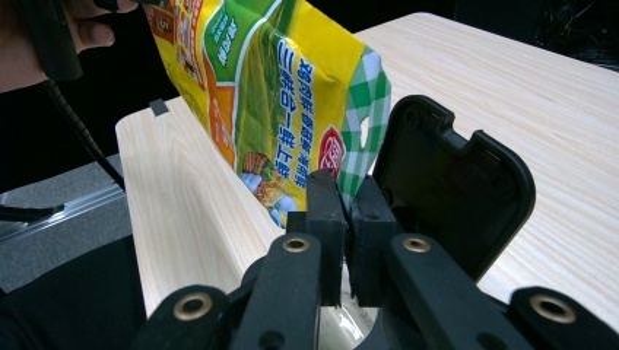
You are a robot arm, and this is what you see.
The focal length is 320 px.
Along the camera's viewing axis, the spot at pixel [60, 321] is 32.0 centimetres out.
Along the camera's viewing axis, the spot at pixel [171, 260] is 28.5 centimetres out.
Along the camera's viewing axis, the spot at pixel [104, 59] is 102.0 centimetres out.
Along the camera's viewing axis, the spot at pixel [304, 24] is 11.1 centimetres out.
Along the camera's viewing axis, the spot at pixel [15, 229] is 114.0 centimetres out.
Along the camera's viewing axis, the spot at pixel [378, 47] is 53.4 centimetres out.
